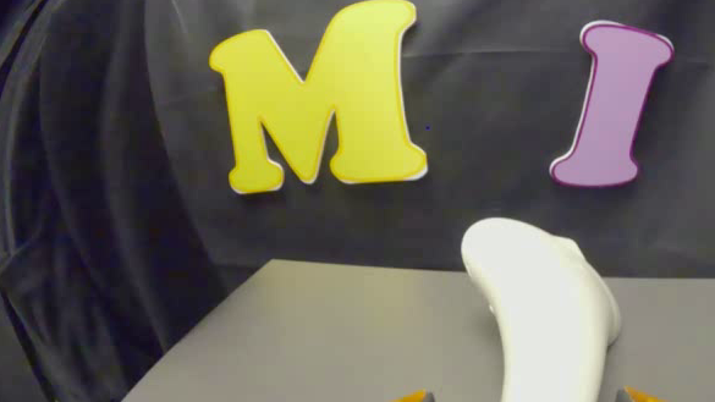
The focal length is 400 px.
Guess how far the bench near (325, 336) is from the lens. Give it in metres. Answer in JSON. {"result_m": 0.256}
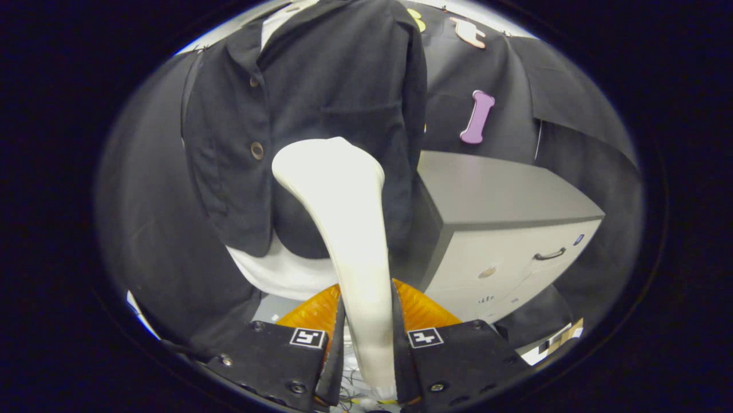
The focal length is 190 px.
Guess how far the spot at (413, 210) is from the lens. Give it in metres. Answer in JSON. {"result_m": 0.275}
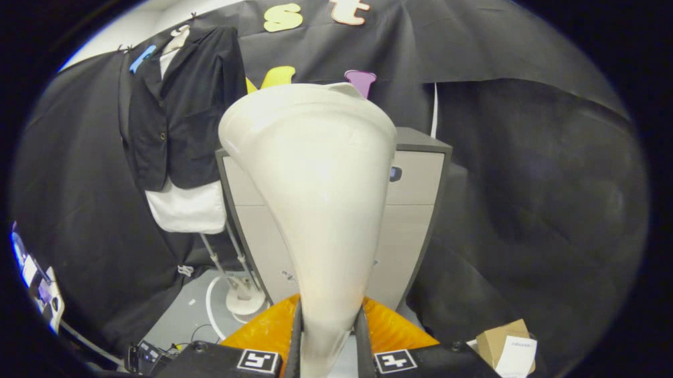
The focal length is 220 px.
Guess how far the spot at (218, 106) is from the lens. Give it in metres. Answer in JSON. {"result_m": 0.499}
